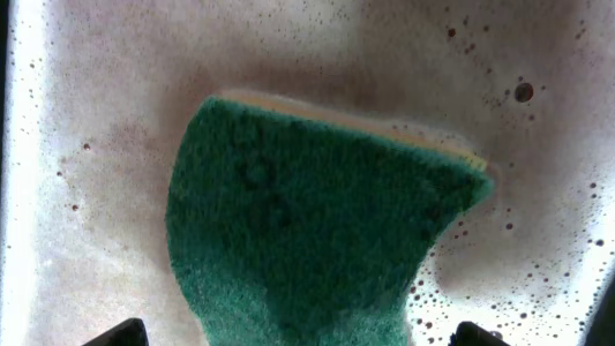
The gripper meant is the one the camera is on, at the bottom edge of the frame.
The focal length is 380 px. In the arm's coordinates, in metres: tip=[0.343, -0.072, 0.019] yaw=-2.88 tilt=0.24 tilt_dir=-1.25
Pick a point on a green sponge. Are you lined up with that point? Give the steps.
Green sponge: pixel (308, 287)
Spot straight below the gripper: (296, 340)
Gap right in the picture ≈ 0.002 m
Gap up in the picture ≈ 0.016 m
Picture right, in the arm's axes = (cos(yaw), sin(yaw)) = (cos(-2.88), sin(-2.88)) = (-0.966, -0.259)
Picture up, in the arm's axes = (-sin(yaw), cos(yaw)) = (0.259, -0.966)
Move = gap right × picture right + gap up × picture up = 0.002 × (-0.966, -0.259) + 0.016 × (0.259, -0.966) = (0.002, -0.016) m
New position = tip + move = (0.343, -0.072) + (0.002, -0.016) = (0.345, -0.088) m
Distance to move = √(0.002² + (-0.016)²) = 0.016 m
Lined up (within 0.02 m)? 0.016 < 0.02, so yes
